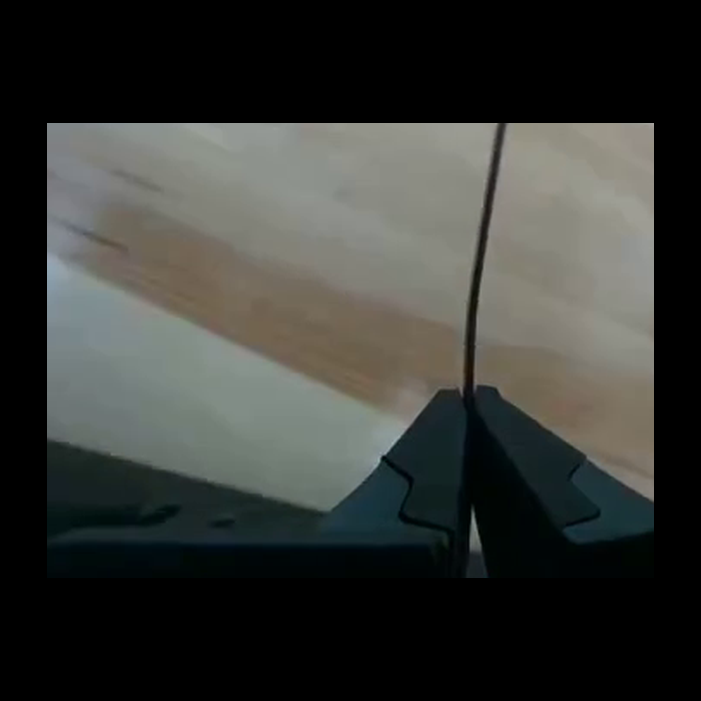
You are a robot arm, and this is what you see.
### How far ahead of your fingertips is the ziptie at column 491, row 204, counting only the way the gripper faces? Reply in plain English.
The ziptie at column 491, row 204: 1.7 in.

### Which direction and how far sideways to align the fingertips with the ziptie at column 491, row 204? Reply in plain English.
Roughly 0.2 in to the right for the ziptie at column 491, row 204.

